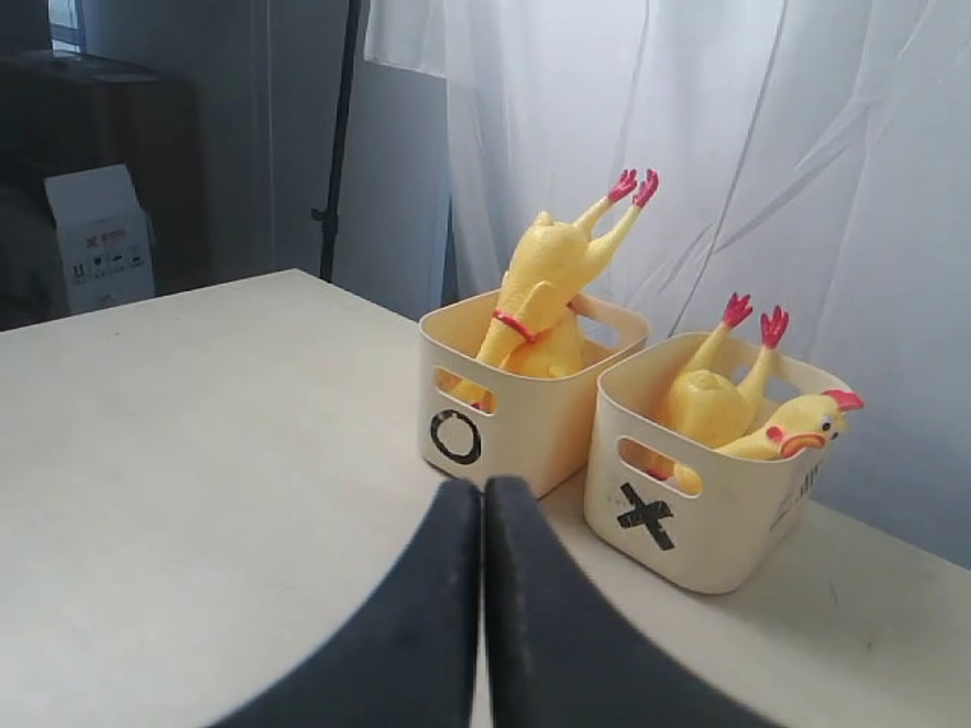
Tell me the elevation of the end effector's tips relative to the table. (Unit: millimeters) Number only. 353
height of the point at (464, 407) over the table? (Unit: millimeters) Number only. 92
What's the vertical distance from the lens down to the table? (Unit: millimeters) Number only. 430
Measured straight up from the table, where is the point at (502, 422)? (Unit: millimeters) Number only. 94
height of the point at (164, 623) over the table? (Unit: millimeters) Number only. 0
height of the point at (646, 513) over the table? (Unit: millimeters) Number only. 54
